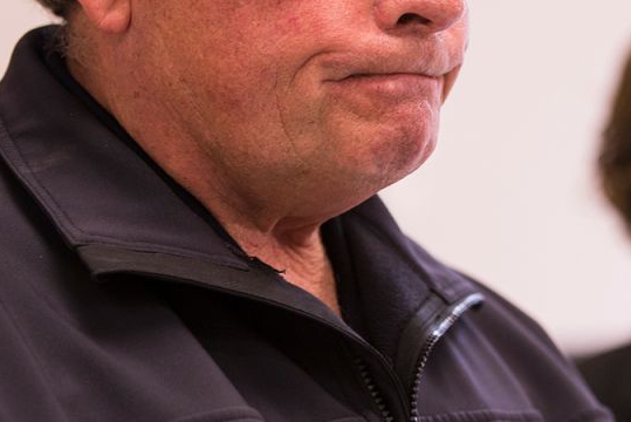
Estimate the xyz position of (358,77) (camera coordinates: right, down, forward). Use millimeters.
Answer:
(32, -99, 1146)

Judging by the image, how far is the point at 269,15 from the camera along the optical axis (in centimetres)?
113

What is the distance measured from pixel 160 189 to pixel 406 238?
0.27m

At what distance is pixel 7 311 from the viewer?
3.45 feet

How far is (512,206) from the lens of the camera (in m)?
2.82

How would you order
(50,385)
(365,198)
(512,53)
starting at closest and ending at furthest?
1. (50,385)
2. (365,198)
3. (512,53)

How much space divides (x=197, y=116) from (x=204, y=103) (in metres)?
0.02

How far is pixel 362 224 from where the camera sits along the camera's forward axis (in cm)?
133

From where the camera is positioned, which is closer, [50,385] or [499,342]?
[50,385]

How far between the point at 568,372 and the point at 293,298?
0.40m

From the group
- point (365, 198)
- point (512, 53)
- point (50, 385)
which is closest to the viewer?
point (50, 385)

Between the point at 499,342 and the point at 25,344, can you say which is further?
the point at 499,342

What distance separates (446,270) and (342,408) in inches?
9.7

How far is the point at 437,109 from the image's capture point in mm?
1194

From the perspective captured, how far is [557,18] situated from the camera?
9.35 ft

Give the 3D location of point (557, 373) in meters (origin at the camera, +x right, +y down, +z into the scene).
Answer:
(0.22, 0.15, 1.42)

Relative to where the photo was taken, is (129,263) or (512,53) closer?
(129,263)

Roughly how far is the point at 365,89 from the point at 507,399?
338 mm

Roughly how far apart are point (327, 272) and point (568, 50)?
1.66m

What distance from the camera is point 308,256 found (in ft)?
4.27

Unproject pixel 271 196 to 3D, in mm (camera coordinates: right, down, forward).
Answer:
(-34, -11, 1196)

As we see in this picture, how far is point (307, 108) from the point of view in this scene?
3.74 ft

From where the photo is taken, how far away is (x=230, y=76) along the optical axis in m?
1.15
